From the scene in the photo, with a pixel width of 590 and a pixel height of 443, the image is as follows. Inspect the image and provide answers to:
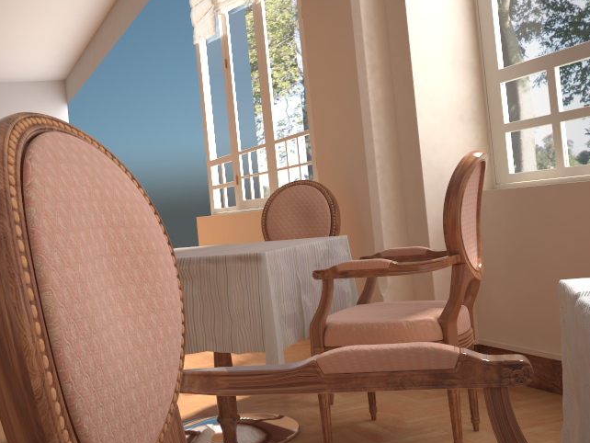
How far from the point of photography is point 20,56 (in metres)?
14.4

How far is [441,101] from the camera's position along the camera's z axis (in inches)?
142

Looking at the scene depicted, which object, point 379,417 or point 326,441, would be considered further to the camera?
point 379,417

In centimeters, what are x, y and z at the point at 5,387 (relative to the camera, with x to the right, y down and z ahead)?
(-24, 14, 66)

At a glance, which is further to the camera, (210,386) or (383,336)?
(383,336)

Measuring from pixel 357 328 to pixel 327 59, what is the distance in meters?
1.80

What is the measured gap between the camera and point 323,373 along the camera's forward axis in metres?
1.02

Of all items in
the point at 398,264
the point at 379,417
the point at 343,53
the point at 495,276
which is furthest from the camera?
the point at 343,53

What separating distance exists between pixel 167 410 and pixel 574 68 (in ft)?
8.78

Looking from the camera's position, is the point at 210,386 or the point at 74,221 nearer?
the point at 74,221

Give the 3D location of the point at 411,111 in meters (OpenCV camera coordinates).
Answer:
(0.51, -0.48, 3.59)

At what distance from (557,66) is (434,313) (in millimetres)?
1250

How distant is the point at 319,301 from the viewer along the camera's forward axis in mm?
2850

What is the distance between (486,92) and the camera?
3669mm

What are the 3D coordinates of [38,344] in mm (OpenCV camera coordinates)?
(-210, 100, 657)

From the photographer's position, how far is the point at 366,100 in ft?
12.1

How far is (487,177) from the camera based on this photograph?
3689 mm

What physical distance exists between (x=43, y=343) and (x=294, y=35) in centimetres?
508

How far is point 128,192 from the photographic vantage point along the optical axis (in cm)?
92

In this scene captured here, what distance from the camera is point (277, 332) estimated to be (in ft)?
8.13

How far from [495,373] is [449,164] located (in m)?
2.70

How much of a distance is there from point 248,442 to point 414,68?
174 cm

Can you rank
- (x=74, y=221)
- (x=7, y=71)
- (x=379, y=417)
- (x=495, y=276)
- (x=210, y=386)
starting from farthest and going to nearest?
1. (x=7, y=71)
2. (x=495, y=276)
3. (x=379, y=417)
4. (x=210, y=386)
5. (x=74, y=221)
